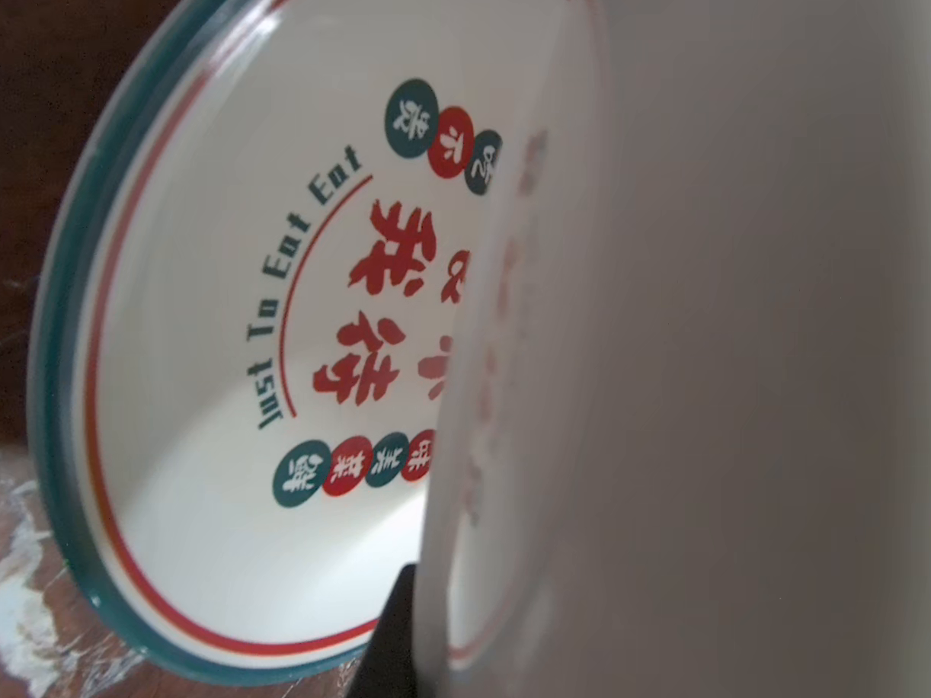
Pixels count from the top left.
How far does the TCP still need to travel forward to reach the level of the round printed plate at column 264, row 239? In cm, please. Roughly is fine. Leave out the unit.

4

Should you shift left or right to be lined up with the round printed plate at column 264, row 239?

left

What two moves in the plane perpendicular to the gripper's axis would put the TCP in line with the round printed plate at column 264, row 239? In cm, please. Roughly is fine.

left 4, up 5

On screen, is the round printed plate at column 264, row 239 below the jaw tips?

no

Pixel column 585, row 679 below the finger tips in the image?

yes

